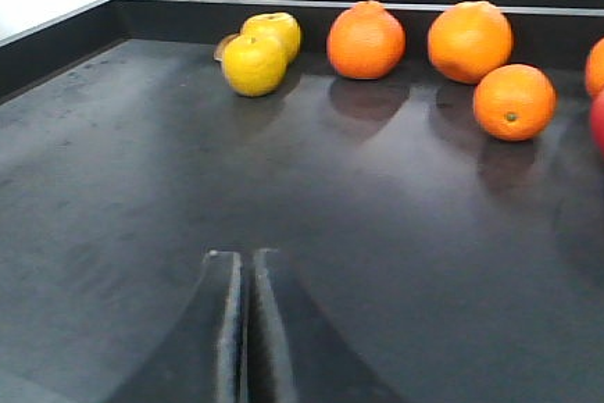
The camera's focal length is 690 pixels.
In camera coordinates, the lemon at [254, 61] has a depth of 854 mm.
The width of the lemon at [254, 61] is 84 mm.
